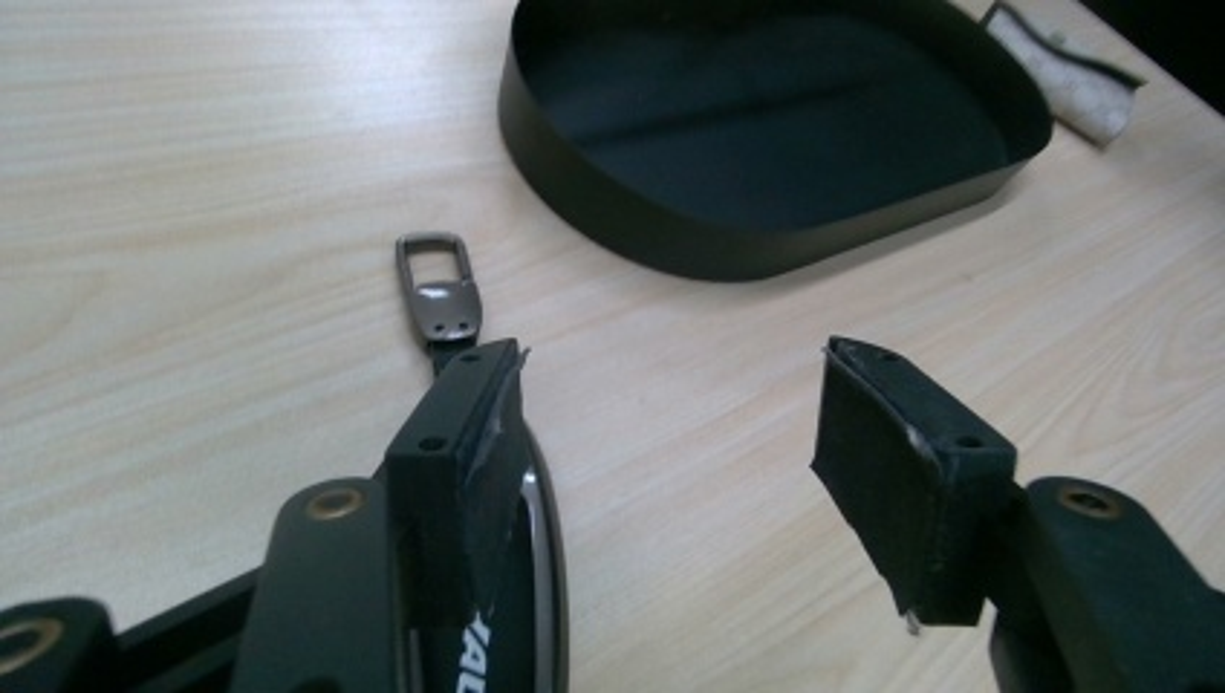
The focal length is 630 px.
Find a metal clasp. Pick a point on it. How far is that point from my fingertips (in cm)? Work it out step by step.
Where the fingertips would meet: pixel (666, 388), depth ~ 11.4 cm
Metal clasp: pixel (443, 301), depth ~ 17.9 cm
Ahead = object depth - fingertip depth = 17.9 - 11.4 = 6.5 cm
Right of the fingertips ~ -5.8 cm
Down from the fingertips ~ -2.0 cm
Total distance = sqrt(ahead**2 + right**2 + down**2) = sqrt(6.5**2 + (-5.8)**2 + (-2.0)**2) = 8.9 cm
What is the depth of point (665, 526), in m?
0.17
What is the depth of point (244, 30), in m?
0.23
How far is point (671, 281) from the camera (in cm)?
22.1
